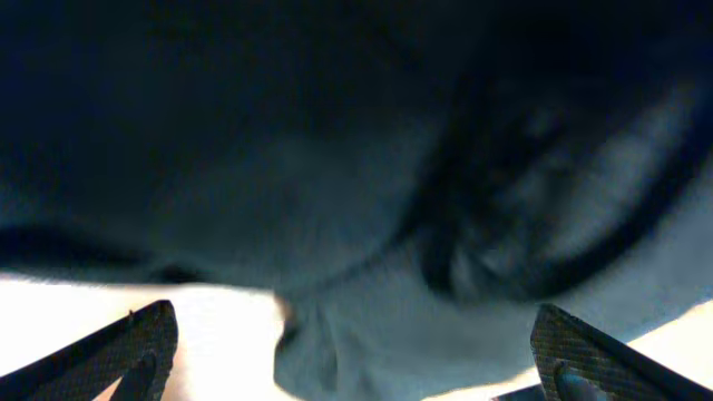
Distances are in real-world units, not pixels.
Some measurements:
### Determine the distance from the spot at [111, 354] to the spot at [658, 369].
10.1 cm

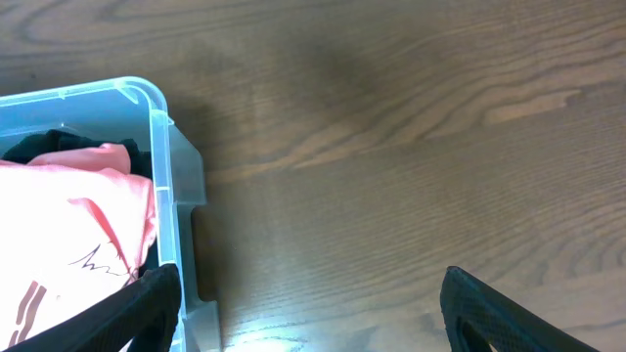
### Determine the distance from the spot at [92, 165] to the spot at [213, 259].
16.8 cm

